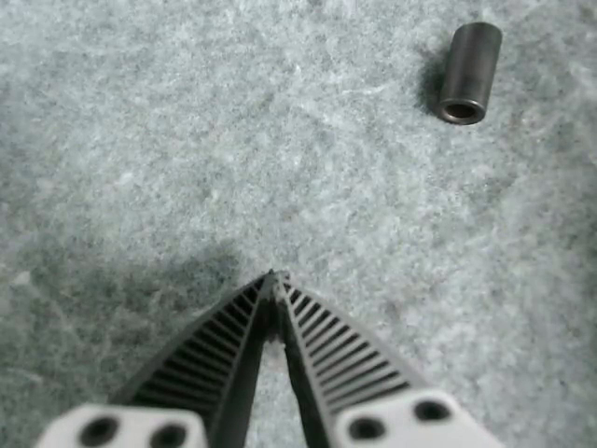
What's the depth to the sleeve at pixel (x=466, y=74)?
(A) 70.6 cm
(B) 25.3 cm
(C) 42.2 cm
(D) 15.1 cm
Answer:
D
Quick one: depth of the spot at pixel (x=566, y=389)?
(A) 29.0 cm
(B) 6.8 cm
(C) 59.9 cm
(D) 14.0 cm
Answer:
D
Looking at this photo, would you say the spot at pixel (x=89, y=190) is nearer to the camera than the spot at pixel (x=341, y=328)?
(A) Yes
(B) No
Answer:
B
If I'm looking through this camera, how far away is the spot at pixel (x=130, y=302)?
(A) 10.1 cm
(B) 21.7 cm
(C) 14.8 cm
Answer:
C
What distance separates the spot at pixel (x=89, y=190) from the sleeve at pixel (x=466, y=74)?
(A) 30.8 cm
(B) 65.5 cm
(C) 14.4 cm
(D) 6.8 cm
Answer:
C
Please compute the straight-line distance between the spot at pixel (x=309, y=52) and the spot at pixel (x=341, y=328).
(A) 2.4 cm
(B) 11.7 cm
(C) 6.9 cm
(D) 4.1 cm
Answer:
B
